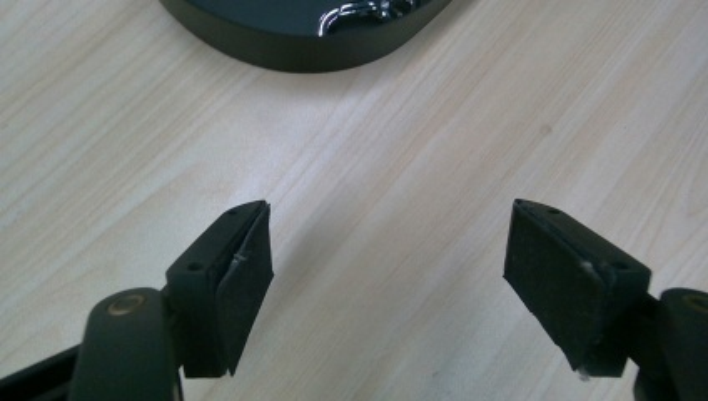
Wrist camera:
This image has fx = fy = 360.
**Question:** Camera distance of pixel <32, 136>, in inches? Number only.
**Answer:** 5.6

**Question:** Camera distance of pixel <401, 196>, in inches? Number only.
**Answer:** 6.3

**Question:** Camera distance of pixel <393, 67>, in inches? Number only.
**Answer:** 6.5

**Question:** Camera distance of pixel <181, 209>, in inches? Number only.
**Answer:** 5.8

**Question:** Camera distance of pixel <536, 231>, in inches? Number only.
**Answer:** 3.4

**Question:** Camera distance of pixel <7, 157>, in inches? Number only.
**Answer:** 5.5

